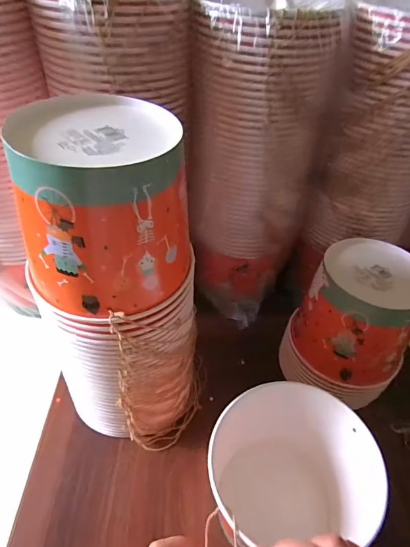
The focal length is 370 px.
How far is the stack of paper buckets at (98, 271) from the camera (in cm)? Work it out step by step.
Endpoints: (92, 93), (123, 439)
Physical size ~ 37.2 cm
Size in the image = sqrt((123 - 92)**2 + (439 - 93)**2) = 347 px
Distance from the camera = focal length * physical size / size in the image = 370 * 37.2 / 347 = 39.7 cm
